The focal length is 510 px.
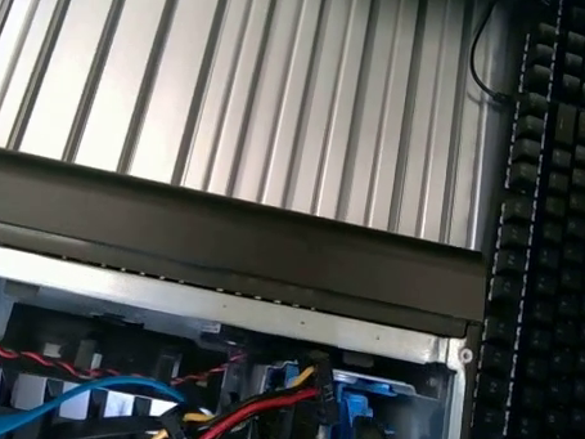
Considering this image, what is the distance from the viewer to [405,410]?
21.7 cm

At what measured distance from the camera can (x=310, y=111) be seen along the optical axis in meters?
0.40

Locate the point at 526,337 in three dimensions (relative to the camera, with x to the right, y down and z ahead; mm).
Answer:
(155, 79, 336)

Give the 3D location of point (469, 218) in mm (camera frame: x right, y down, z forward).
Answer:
(135, -1, 390)

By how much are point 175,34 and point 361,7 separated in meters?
0.15

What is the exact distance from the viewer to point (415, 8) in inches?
17.14

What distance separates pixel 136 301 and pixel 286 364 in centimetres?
6.1

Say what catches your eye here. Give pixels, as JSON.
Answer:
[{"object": "disk", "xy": [359, 438]}]

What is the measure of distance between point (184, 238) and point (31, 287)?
0.06m

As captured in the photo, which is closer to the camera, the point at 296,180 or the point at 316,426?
the point at 316,426

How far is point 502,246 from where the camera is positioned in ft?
1.17

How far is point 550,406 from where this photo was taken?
329 millimetres

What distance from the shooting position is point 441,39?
16.94 inches

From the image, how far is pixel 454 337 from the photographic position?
186mm

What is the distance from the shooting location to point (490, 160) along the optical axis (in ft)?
1.32

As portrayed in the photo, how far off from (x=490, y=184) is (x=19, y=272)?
13.23 inches

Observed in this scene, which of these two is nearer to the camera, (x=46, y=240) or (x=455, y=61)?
(x=46, y=240)

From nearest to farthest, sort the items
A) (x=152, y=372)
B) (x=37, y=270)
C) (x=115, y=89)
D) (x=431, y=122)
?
1. (x=37, y=270)
2. (x=152, y=372)
3. (x=115, y=89)
4. (x=431, y=122)
